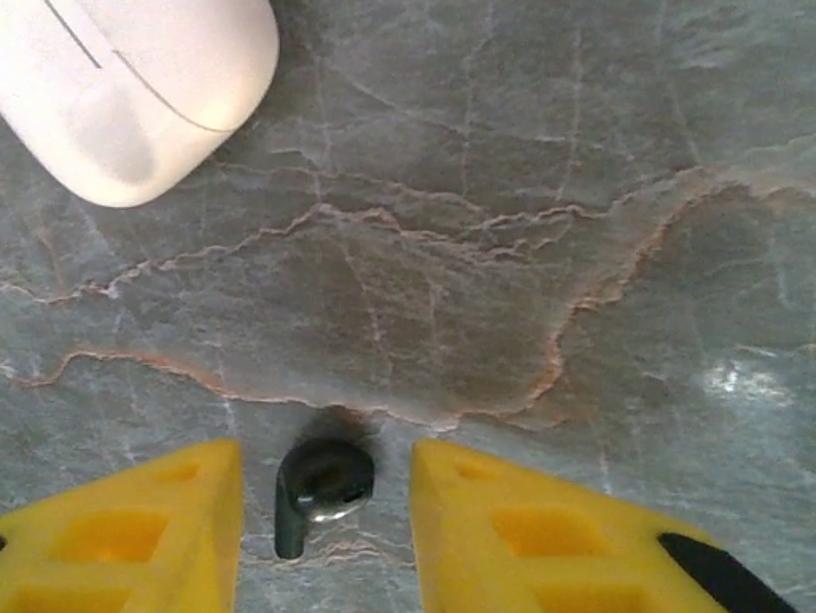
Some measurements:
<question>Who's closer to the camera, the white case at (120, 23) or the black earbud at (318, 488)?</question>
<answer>the white case</answer>
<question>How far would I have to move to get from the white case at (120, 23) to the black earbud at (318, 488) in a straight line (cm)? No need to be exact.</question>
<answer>8 cm</answer>
